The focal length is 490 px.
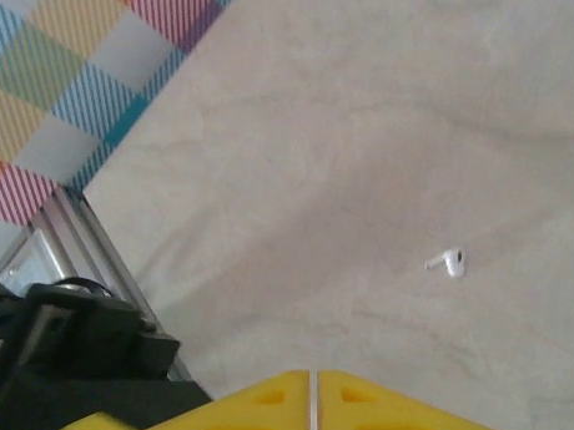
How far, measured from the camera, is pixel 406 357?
39.0 cm

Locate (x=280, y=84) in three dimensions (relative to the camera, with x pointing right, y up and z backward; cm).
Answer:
(-0.7, 14.8, -55.5)

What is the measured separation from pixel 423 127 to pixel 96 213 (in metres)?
0.442

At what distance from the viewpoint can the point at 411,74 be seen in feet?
1.538

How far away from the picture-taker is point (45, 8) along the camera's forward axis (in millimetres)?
580

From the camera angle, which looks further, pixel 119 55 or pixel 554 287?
pixel 119 55

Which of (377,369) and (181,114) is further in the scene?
(181,114)

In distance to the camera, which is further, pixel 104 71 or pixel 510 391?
pixel 104 71

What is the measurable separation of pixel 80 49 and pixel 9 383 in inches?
22.18

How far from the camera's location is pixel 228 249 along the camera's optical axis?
52.0cm

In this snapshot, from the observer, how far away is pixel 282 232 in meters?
0.491

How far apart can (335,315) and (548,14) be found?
12.71 inches

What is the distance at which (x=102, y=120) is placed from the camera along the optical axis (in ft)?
2.326

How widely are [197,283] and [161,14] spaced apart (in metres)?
0.380

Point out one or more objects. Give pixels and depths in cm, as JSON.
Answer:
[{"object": "table", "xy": [473, 35], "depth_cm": 44.5}]

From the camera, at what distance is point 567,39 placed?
1.306ft

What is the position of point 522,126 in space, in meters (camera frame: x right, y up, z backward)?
(0.195, 0.073, -0.397)

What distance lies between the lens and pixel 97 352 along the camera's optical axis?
190 mm
